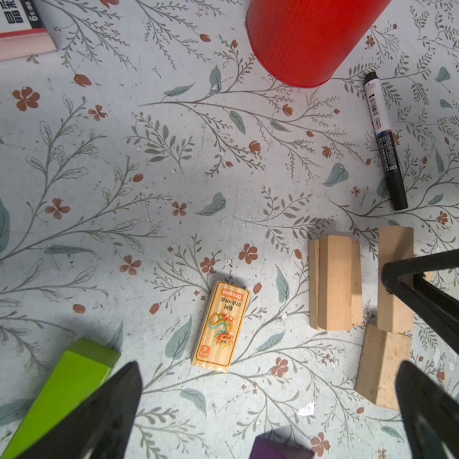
- How far away along the pointing direction is the dragon-printed block at column 220, row 328 from the gripper fingertips? Roughly is fine.
- ~9 centimeters
- For the TCP to reach the lime-green block at column 67, row 381, what translation is needed in the TCP frame? Roughly is fine.
- left by 12 centimeters, down by 6 centimeters, forward by 4 centimeters
- How much do the fingers need to go left or right to get in line with the dragon-printed block at column 220, row 328? Roughly is fine.
- left by 4 centimeters
